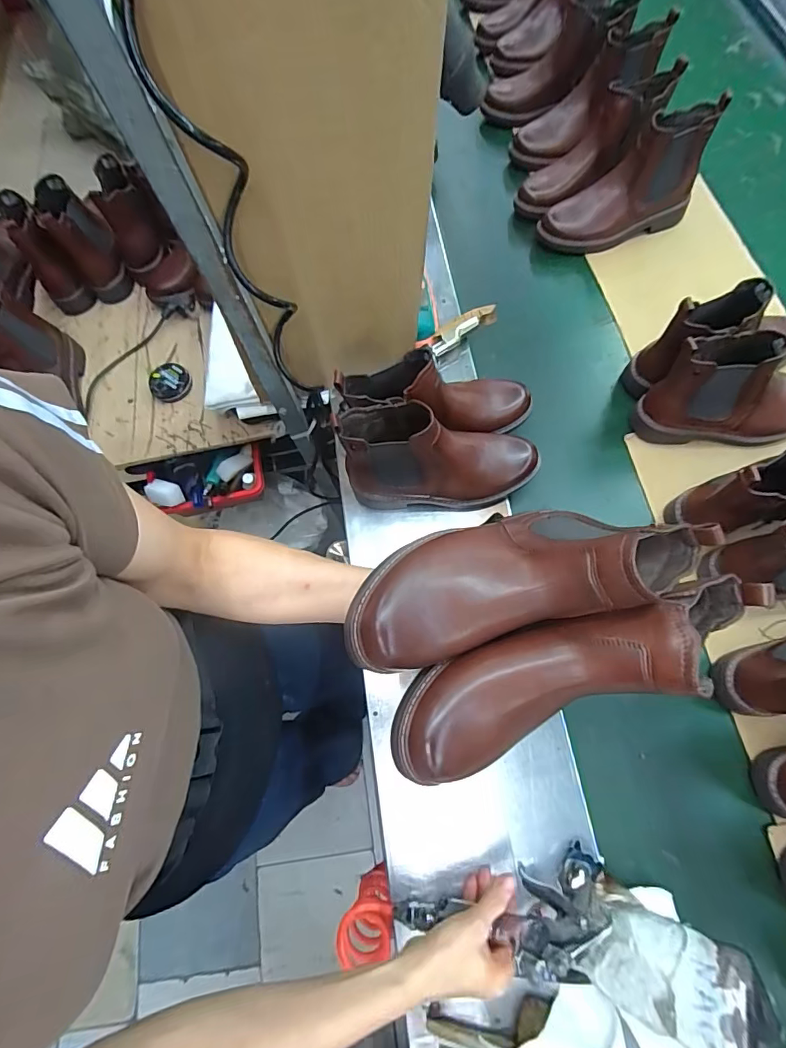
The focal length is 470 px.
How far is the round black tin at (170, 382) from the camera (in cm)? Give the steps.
Opposite edges: (148, 382), (192, 382)
Actual size: about 7.9 cm
Size in the image = 192 - 148 = 44 px
Depth = focal length * actual size / size in the image = 470 * 7.9 / 44 = 84.4 cm
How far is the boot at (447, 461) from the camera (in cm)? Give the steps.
Opposite edges: (344, 454), (539, 456)
Actual size: about 24.9 cm
Size in the image = sqrt((539 - 344)^2 + (456 - 454)^2) = 195 px
Depth = focal length * actual size / size in the image = 470 * 24.9 / 195 = 60.0 cm
